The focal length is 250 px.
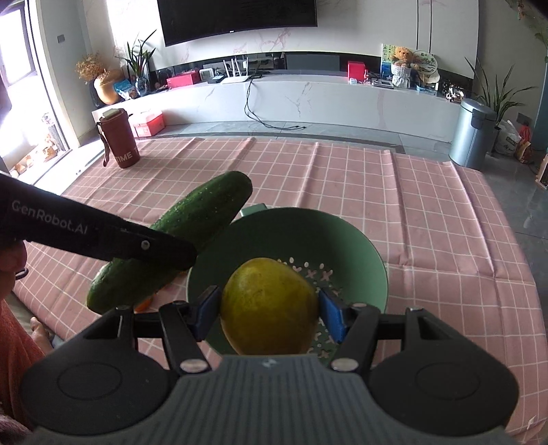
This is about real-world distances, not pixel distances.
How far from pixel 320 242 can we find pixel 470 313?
239mm

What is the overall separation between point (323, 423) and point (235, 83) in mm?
1928

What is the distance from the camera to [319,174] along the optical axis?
1.649 feet

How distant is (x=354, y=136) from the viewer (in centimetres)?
151.2

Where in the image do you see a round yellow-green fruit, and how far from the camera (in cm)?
(271, 305), 11.2 cm

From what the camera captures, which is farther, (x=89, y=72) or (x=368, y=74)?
(x=89, y=72)

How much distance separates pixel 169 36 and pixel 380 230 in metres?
2.173

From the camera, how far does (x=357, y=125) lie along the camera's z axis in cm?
159.8

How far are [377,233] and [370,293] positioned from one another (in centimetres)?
15.3

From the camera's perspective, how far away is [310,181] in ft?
1.597

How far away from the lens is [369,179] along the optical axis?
47.9cm

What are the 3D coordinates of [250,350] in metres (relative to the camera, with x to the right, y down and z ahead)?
(-0.009, 0.057, 0.113)

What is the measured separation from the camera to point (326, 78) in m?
1.549

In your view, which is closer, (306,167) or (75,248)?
(75,248)

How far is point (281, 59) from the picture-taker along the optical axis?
65.25 inches

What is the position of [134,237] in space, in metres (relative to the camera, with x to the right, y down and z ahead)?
(-0.056, 0.003, 0.095)

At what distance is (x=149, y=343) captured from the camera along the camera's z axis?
28.0 centimetres

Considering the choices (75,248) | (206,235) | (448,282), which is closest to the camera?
(75,248)

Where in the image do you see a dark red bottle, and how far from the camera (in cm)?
(118, 137), 56.5 cm
